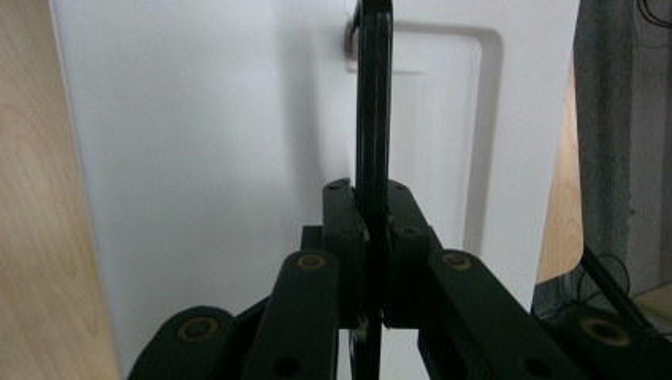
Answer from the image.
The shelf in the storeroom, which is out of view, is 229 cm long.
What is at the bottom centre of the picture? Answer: It is a black robotic gripper with jointed linkages.
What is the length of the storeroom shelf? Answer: 229 cm
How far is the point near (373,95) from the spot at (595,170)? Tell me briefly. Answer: ~53.9 inches
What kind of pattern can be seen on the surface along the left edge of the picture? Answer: Light wood grain
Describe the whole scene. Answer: A black mechanical gripper reaches up from the bottom of the view, over a white panel with a shallow recessed outline. The panel rests on a light wooden surface, and a grey area with some dark cables is visible at the right.
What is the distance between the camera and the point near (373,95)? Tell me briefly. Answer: Its depth is about 3.2 inches.
